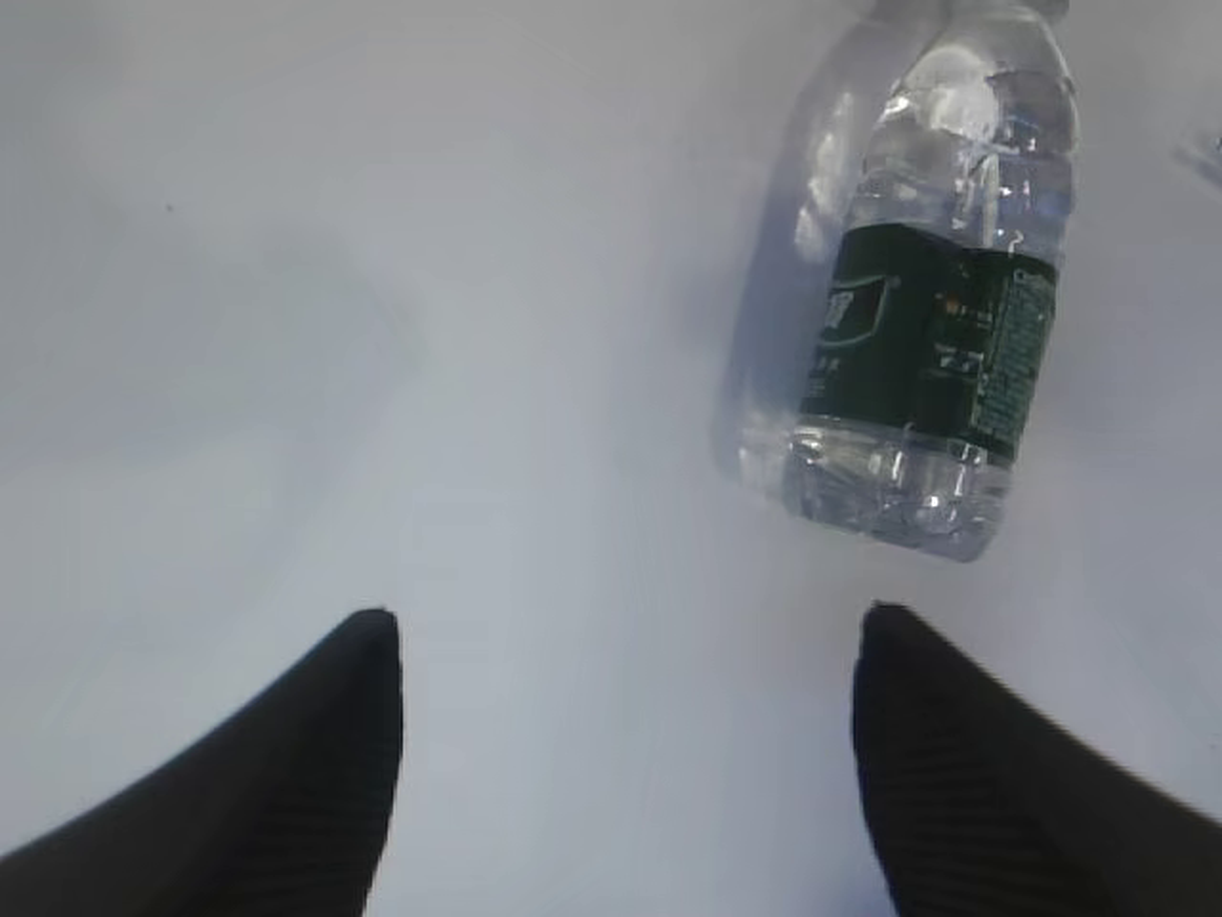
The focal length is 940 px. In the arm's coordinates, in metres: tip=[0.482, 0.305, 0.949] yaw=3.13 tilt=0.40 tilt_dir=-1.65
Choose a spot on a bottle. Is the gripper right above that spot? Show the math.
Bottle: at (948, 266)
Where the gripper would land: (606, 545)
Offset right in the image ≈ 0.087 m
Offset up in the image ≈ 0.077 m
Image right, in the arm's axes = (cos(yaw), sin(yaw)) = (cos(3.13), sin(3.13)) = (-1.000, 0.012)
Image up, in the arm's axes = (-sin(yaw), cos(yaw)) = (-0.012, -1.000)
Move = offset right × image right + offset up × image up = 0.087 × (-1.000, 0.012) + 0.077 × (-0.012, -1.000) = (-0.088, -0.076) m
Target = tip + move = (0.482, 0.305) + (-0.088, -0.076) = (0.394, 0.229) m
Distance to move = √((-0.088)² + (-0.076)²) = 0.116 m
Lined up (within 0.02 m)? 0.116 ≥ 0.02, so no
